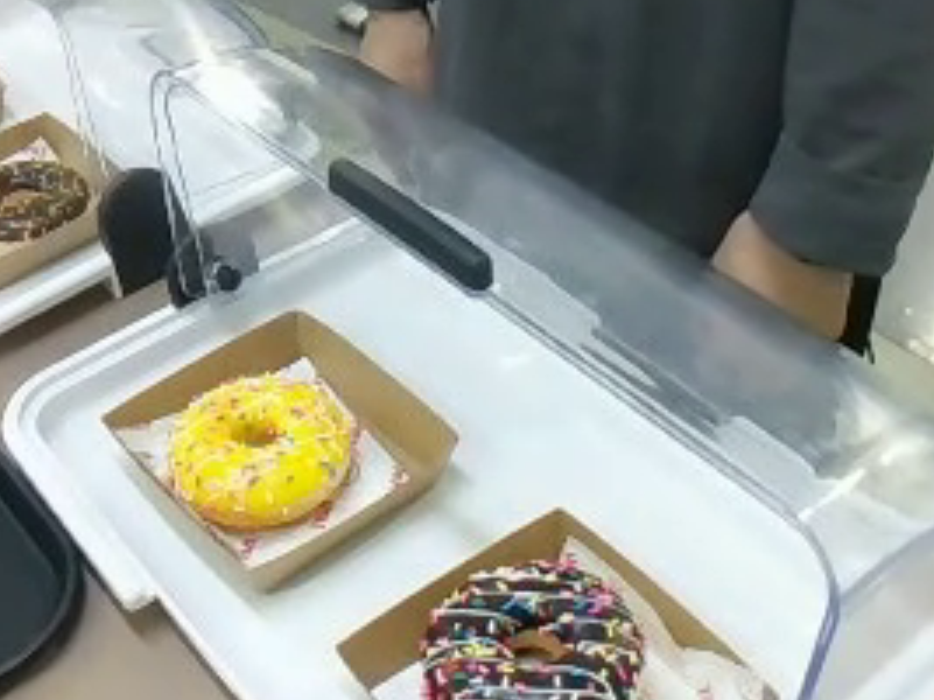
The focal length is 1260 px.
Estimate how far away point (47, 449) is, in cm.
65.7
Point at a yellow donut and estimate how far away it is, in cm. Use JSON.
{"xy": [260, 446], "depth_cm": 62.5}
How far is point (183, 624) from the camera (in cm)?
56.0
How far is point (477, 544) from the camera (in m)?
0.602
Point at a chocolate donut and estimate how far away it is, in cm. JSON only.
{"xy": [533, 652], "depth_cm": 50.6}
